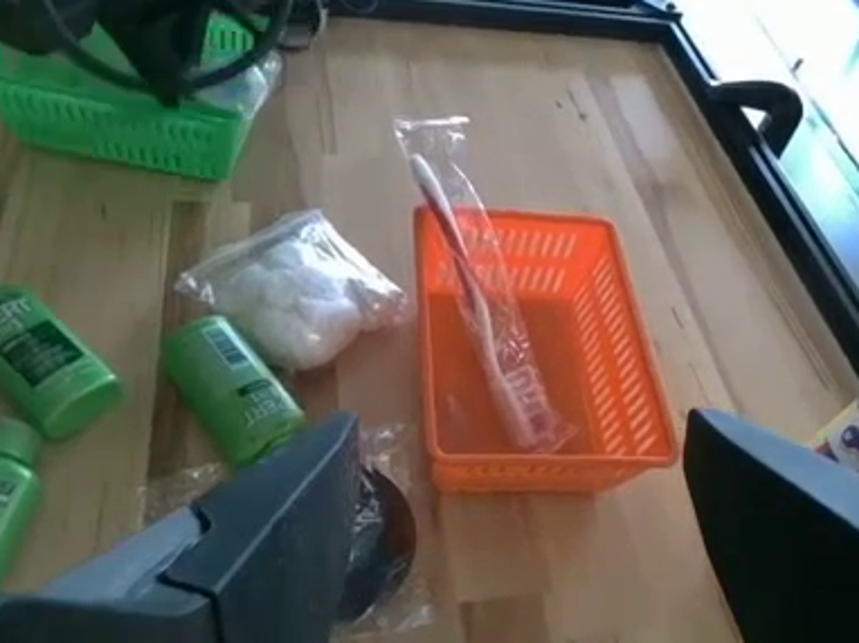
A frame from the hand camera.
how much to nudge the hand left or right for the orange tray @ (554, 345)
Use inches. 1.5 inches right
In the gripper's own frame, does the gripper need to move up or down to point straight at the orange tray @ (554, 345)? down
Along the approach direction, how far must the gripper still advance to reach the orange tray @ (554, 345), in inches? 11.2 inches
